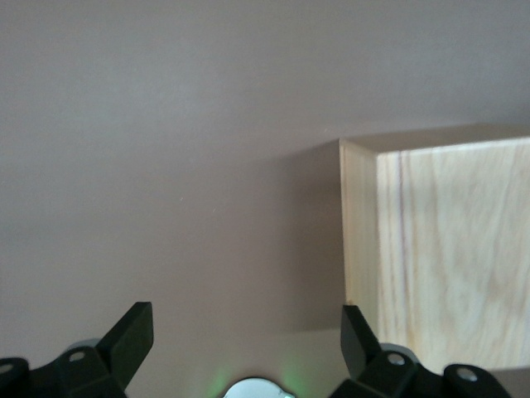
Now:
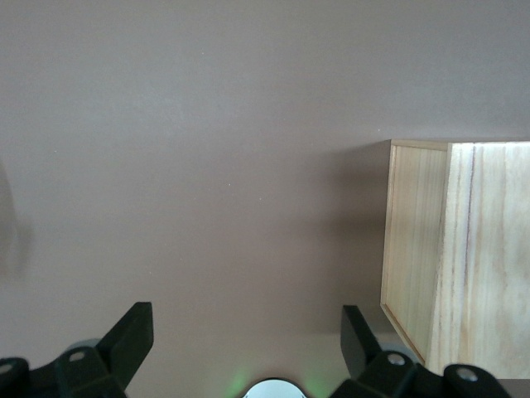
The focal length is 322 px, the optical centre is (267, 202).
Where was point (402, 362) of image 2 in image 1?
on the gripper
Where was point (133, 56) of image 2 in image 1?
[66, 80]
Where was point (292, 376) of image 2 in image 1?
[270, 374]
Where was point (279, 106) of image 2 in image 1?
[221, 116]
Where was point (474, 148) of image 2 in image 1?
[400, 158]
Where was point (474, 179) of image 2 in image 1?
[403, 188]
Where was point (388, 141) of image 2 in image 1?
[337, 141]
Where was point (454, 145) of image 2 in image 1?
[379, 156]
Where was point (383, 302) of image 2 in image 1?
[349, 298]
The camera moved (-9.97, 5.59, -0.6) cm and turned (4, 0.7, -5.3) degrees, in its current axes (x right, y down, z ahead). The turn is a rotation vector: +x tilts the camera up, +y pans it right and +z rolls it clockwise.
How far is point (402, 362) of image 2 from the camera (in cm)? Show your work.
In image 1: it moves with the camera, so can't triangulate
Depth ≈ 10.3 cm
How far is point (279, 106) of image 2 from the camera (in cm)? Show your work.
In image 1: (221, 116)
Lens distortion: small
Without the rotation = (221, 116) rotated by (-4, -0.7, 5.3) degrees = (225, 136)
Disparity in x = 225 - 279 = -54 px
Pixels from centre = 225 - 267 = -42 px
Depth = (focal length · move right - pixels from centre · move ahead) / disparity = (322 · (-9.97) - (-42) · (-0.6)) / (-54) = (-3210.34 - 25.2) / (-54) = -3235.54 / (-54) = 59.9 cm
